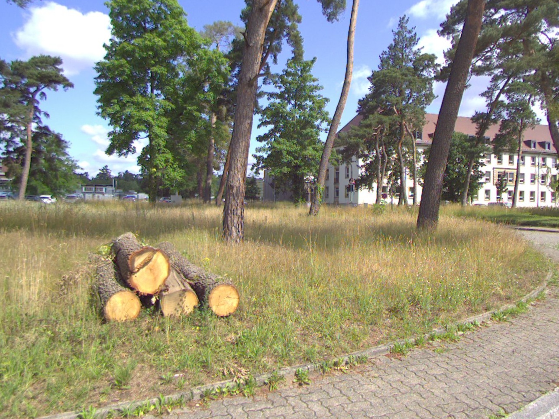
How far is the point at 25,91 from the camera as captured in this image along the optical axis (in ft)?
132

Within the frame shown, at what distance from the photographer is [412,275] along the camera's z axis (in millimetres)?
5829

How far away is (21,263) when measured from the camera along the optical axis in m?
4.67

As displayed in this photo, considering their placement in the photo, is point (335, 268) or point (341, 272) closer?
point (341, 272)

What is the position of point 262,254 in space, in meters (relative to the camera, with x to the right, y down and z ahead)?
(-0.27, 0.70, 6.91)

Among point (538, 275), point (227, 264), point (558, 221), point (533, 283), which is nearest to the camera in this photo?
point (227, 264)

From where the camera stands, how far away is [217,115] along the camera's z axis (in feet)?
126

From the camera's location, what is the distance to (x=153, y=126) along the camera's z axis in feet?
103

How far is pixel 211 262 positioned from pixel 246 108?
15.8 ft

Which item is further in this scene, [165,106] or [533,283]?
[165,106]

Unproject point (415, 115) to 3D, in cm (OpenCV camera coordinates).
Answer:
(1576, -1042, 4931)

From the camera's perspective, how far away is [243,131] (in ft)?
30.3

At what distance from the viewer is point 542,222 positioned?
27.2 meters

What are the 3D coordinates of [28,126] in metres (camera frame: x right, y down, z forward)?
(-21.94, -6.98, 36.89)

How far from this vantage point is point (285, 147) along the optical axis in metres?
35.2

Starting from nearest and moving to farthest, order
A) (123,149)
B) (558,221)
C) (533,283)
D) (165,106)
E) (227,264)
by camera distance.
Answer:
1. (227,264)
2. (533,283)
3. (558,221)
4. (165,106)
5. (123,149)

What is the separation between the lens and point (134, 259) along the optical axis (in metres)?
4.30

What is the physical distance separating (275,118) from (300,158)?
4397mm

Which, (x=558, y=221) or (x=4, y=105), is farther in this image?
(x=4, y=105)

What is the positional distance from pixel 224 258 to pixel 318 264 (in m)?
1.77

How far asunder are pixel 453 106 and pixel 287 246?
22.1 feet

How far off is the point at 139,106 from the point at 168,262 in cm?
3257

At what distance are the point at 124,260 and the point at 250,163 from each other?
116 ft
